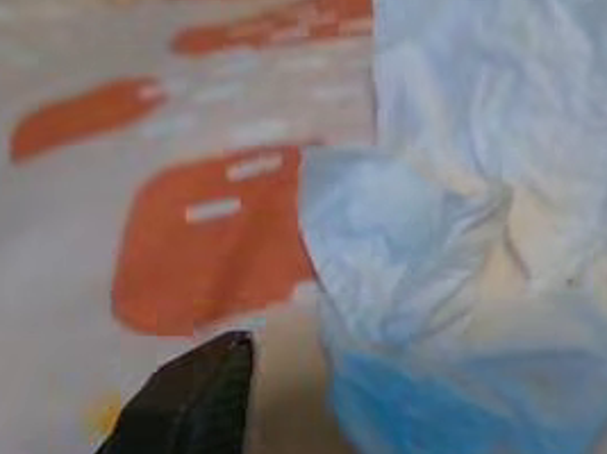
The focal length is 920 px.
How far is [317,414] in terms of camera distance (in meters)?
0.105

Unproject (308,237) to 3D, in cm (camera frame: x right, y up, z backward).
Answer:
(0.1, -0.1, -11.5)

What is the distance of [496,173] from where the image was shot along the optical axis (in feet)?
0.365

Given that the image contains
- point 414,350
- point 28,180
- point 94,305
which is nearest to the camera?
point 414,350

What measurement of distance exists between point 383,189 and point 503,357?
0.027 metres

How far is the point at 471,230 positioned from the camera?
10.6 centimetres

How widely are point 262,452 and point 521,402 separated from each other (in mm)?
30

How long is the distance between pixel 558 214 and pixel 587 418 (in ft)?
0.084

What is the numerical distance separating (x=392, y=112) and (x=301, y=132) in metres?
0.017

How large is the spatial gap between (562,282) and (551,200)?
11mm

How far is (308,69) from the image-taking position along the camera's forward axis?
14.4 centimetres

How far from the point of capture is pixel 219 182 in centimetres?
13.0

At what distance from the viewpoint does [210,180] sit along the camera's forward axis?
131 mm

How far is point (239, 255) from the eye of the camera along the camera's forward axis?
0.121 m

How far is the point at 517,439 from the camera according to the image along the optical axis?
9.2cm

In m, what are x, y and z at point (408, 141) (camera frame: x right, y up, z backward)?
(0.013, 0.011, -0.117)

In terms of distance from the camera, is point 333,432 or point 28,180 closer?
point 333,432

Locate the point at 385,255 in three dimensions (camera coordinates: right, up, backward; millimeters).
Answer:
(10, -3, -109)

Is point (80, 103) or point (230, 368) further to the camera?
point (80, 103)

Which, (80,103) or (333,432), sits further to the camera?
(80,103)

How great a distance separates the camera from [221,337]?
0.363 ft

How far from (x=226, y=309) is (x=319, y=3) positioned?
7.4cm

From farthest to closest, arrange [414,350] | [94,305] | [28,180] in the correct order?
[28,180] > [94,305] > [414,350]
